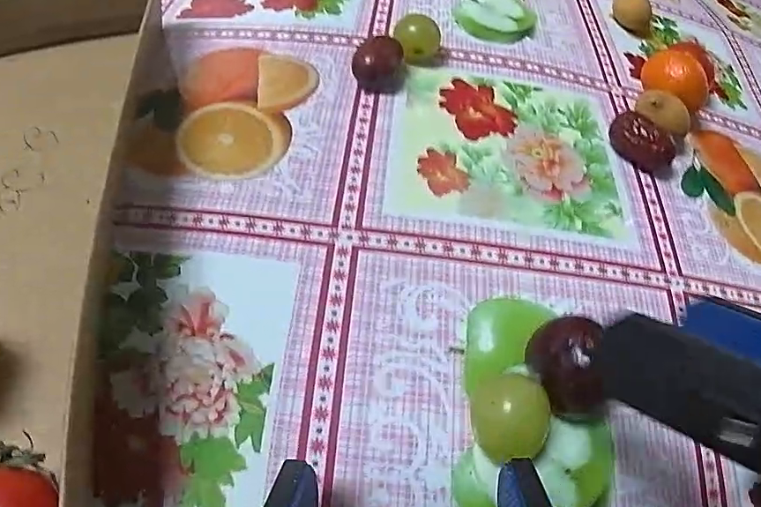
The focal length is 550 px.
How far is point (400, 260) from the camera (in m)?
0.18
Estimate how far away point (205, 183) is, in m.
0.18
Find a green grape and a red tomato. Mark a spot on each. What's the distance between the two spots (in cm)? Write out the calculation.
Green grape: pixel (509, 406), depth ≈ 13.8 cm
Red tomato: pixel (14, 501), depth ≈ 9.2 cm
Difference in the image plane ≈ 11.4 cm
Depth difference = 13.8 - 9.2 = 4.6 cm
Distance = √(difference in the image plane² + depth difference²) = √(11.4² + 4.6²) = 12.3 cm
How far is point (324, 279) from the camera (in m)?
0.17
